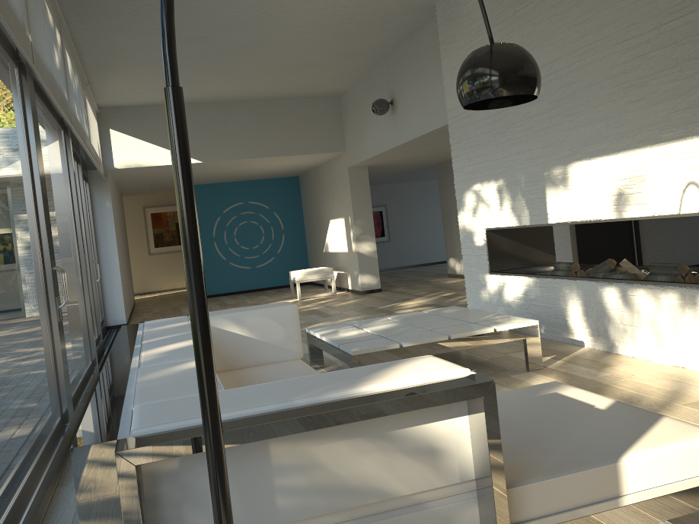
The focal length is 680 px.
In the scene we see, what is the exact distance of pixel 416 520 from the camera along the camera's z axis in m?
1.50

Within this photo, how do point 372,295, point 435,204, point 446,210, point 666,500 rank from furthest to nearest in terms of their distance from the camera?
point 435,204, point 446,210, point 372,295, point 666,500

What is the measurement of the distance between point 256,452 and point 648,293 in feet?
10.9

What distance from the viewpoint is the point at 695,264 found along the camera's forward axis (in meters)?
8.77

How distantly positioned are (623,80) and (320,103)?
6.58 metres

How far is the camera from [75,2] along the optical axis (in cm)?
537

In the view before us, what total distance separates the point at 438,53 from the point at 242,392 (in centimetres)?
584

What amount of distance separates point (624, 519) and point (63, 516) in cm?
211

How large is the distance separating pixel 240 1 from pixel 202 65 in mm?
2056

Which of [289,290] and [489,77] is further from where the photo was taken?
[289,290]

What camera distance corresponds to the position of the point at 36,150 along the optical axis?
3.68 metres

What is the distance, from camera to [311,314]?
850 cm

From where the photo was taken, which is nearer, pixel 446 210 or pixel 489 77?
pixel 489 77

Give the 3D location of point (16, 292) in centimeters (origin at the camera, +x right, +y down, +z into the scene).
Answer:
(-144, 13, 294)

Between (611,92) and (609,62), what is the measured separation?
181 millimetres

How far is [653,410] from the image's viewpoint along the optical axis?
3165mm

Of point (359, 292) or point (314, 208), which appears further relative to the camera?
point (314, 208)

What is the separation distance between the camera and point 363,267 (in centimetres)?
1034

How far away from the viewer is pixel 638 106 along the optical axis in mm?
3931

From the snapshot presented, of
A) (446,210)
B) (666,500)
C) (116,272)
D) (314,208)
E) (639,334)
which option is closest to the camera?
(666,500)

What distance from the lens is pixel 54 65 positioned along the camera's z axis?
4.78 m

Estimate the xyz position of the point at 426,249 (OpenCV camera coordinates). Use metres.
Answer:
(1.78, -0.28, 15.50)

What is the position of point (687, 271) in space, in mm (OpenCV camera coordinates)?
(2089, 61, 4161)
